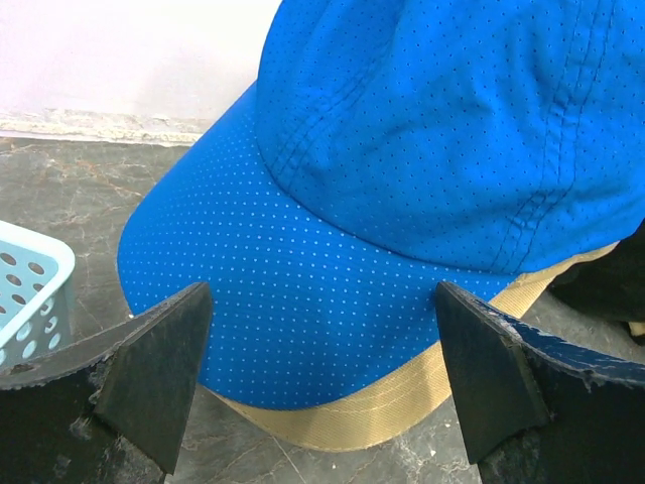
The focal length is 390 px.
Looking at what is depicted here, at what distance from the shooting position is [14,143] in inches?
14.27

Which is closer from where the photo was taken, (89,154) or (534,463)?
(534,463)

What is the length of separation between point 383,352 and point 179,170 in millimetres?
116

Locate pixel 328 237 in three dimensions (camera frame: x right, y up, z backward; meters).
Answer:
(0.000, 0.001, -0.150)

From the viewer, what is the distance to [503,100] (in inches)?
4.82

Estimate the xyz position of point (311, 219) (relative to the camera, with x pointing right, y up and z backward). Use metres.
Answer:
(-0.007, 0.008, -0.152)

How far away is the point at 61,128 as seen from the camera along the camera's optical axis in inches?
15.02

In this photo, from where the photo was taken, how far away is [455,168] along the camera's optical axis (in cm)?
12.8

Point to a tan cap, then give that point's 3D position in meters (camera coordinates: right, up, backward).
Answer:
(403,403), at (0.028, -0.061, -0.148)

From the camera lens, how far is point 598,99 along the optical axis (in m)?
0.122

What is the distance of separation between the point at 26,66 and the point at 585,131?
1.401 ft

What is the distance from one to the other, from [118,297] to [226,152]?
0.175 meters

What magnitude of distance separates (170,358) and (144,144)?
374 mm

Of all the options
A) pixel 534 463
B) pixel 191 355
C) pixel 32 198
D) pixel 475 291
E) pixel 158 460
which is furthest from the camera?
pixel 32 198

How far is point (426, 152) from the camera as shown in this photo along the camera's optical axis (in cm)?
12.9

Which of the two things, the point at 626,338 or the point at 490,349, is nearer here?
the point at 490,349

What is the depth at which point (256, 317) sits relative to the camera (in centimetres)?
14.8

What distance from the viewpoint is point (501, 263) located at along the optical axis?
14.4cm
